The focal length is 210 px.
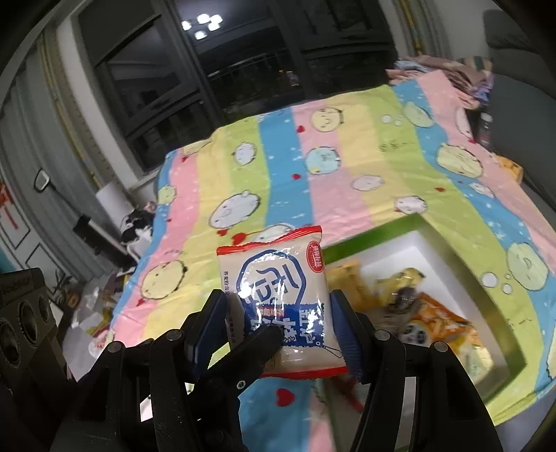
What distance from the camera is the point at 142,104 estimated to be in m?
0.98

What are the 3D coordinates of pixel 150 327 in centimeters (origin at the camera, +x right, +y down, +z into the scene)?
(-26.8, 19.2, 37.3)

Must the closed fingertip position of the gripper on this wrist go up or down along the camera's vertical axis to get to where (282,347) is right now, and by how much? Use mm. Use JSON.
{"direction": "down", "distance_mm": 26}

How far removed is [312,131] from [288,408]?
0.68 meters

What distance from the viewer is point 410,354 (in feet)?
0.21

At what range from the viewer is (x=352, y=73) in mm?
1027

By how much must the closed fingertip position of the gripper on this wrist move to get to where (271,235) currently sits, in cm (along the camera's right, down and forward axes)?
(-1.1, -4.1, 34.1)

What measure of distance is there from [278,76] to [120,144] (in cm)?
112.1

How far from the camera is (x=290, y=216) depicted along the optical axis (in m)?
0.50

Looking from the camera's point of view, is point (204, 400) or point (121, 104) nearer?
point (204, 400)

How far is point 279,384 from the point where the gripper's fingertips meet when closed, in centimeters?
18.0

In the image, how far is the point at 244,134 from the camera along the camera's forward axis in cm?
64.7

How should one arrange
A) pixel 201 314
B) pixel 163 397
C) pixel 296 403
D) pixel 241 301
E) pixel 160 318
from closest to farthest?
pixel 163 397, pixel 201 314, pixel 241 301, pixel 296 403, pixel 160 318

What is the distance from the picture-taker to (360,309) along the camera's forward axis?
24.4 cm

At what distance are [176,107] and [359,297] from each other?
138.1 centimetres

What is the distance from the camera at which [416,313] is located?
19.0 cm

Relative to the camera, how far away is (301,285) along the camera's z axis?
117 mm

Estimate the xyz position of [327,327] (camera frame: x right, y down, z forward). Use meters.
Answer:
(0.028, 0.049, 0.108)

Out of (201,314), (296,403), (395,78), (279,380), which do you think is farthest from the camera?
(395,78)

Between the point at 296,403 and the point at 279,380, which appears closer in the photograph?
the point at 296,403

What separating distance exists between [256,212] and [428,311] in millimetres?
465

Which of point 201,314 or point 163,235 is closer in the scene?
point 201,314

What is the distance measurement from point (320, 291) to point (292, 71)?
1365 millimetres

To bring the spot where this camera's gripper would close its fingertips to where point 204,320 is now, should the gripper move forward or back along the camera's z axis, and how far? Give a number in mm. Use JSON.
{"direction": "back", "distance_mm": 42}

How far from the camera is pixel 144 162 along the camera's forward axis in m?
1.26

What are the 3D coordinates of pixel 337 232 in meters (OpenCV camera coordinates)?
(0.118, -0.010, 0.402)

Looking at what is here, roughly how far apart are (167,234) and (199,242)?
7.04 inches
